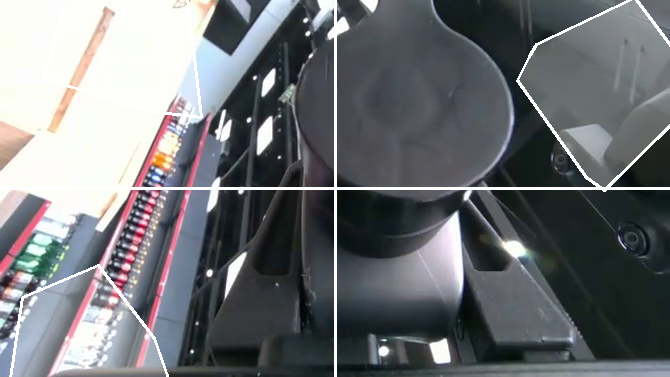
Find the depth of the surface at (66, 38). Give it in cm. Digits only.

60.4

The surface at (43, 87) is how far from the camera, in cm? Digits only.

65.2

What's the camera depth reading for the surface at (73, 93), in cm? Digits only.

65.9

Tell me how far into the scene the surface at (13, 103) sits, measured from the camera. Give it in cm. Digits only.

66.1

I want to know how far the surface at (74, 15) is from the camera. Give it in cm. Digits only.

58.5

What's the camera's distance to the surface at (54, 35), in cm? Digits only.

60.1

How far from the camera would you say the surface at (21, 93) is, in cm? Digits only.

65.2

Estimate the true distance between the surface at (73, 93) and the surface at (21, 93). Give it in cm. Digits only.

9.4

